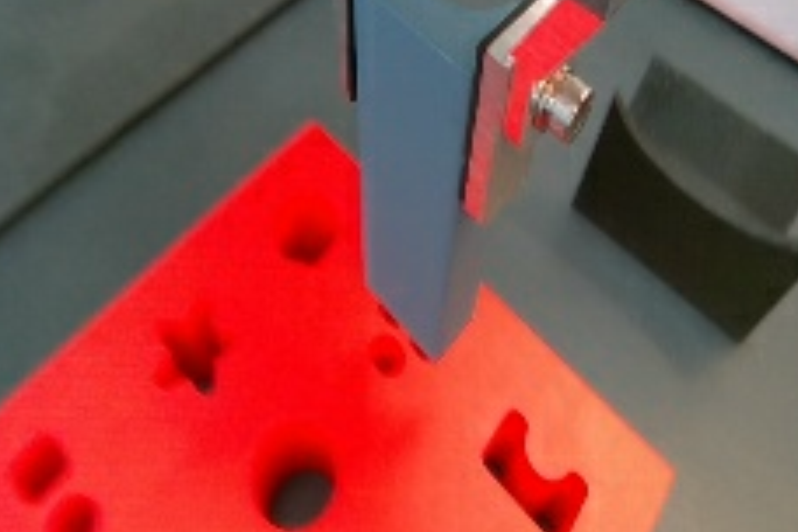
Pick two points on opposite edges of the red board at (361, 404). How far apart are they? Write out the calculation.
Real span: about 26.0 cm
Edge pixels: (5, 404), (603, 404)
Span in pixels = 603 - 5 = 598 px
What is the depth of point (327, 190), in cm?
29.3
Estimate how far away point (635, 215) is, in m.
0.332
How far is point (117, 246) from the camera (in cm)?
32.8
